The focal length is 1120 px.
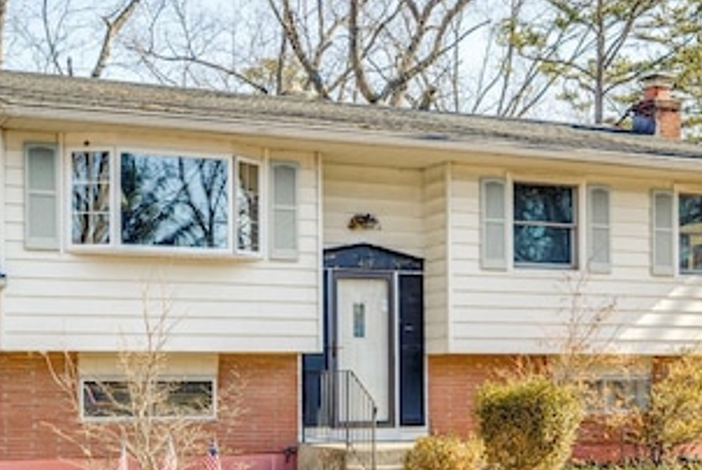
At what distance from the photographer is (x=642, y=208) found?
1709 cm

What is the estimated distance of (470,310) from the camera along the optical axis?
613 inches

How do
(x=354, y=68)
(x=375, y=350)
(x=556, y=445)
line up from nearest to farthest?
1. (x=556, y=445)
2. (x=375, y=350)
3. (x=354, y=68)

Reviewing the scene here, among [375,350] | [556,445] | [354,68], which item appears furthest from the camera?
[354,68]

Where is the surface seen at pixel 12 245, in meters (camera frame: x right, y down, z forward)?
(-3.91, 0.11, 12.65)

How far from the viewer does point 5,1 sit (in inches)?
1038

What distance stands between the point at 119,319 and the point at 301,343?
2.44m

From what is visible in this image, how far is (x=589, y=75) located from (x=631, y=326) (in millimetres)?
15834

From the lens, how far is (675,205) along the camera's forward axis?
17342mm

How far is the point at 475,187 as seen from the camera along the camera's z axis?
1579 centimetres

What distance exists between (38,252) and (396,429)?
5621mm

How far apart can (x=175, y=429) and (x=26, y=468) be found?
2.39 metres

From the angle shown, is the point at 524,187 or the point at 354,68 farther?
the point at 354,68

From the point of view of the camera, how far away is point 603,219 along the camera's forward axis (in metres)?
16.7

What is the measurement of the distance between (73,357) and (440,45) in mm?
18219

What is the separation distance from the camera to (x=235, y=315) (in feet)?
45.6

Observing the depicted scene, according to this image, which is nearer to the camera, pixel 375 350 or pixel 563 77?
pixel 375 350

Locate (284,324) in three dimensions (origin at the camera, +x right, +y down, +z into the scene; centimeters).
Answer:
(-85, 114, 1421)

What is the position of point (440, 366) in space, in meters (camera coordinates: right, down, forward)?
(1.25, 1.86, 15.93)

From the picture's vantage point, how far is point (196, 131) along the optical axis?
13.5 m

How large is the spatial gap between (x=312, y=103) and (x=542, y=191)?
161 inches

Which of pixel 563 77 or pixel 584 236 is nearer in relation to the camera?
pixel 584 236

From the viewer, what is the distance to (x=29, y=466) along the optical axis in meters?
13.1
